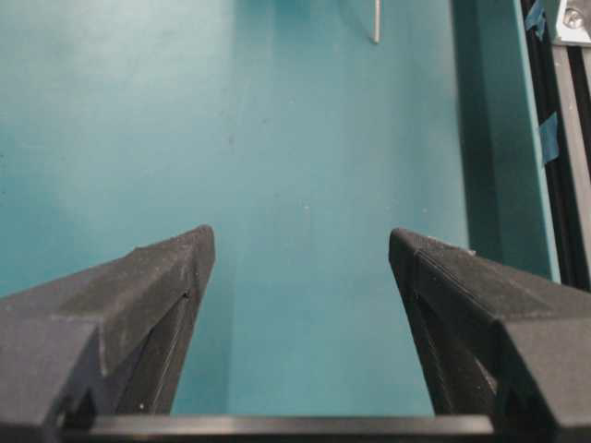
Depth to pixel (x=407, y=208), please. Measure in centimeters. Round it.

~24 centimeters

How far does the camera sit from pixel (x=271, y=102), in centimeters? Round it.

~26 centimeters

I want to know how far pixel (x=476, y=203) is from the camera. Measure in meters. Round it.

~0.25 meters

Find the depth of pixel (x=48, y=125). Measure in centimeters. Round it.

~25 centimeters

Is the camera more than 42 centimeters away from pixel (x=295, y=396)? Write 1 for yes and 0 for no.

0

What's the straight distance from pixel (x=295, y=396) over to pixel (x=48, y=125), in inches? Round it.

~6 inches

